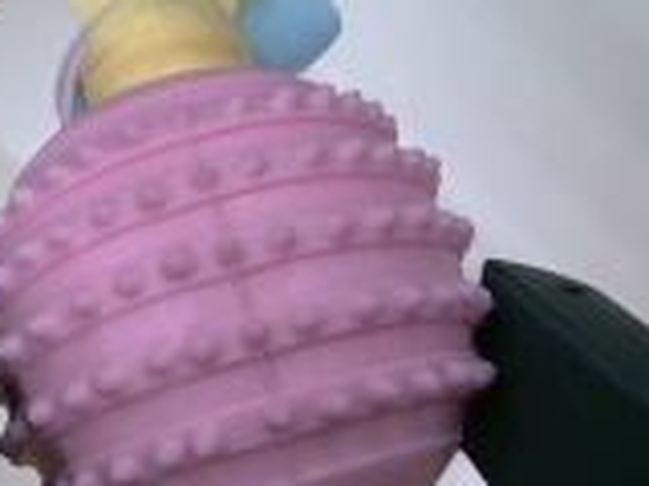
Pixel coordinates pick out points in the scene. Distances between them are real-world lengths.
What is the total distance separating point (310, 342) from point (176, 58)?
3.7 centimetres

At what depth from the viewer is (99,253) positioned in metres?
0.08

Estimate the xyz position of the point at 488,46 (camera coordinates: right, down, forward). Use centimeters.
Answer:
(4.5, -5.6, 27.1)

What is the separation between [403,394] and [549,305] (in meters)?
0.02

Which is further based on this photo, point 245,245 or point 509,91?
point 509,91

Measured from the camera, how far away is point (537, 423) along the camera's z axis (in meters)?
0.09

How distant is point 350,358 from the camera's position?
0.08m

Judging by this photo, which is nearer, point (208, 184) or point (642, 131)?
point (208, 184)

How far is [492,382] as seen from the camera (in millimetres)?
93

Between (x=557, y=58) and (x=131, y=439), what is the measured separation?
0.666ft

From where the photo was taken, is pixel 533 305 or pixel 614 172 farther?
pixel 614 172

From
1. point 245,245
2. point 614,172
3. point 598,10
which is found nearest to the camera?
point 245,245

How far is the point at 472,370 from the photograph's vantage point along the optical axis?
0.293 ft

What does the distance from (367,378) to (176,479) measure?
0.02 meters

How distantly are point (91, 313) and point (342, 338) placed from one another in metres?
0.02

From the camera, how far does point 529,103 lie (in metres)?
0.27

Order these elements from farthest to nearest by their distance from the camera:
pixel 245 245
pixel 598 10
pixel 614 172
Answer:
pixel 614 172 > pixel 598 10 > pixel 245 245

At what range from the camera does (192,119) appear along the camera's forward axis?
0.277ft

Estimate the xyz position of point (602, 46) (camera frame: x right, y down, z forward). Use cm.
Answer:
(6.7, -4.9, 24.0)

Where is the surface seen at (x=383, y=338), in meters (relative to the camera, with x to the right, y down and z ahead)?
(0.005, 0.009, 0.084)

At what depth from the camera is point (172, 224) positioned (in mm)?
81

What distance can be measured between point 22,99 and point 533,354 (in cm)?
25.3

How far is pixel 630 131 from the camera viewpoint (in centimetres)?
24.7
